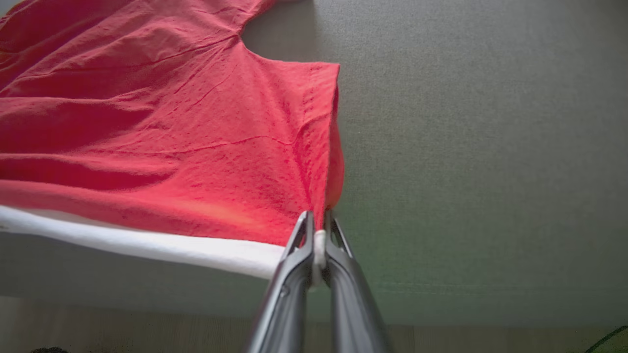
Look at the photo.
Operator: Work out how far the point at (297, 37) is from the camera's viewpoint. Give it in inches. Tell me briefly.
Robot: The depth of the point at (297, 37) is 9.1 in.
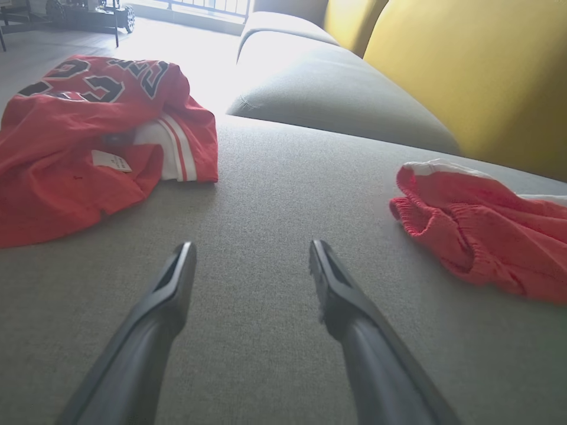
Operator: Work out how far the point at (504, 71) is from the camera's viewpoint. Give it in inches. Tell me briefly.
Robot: The depth of the point at (504, 71) is 25.7 in.
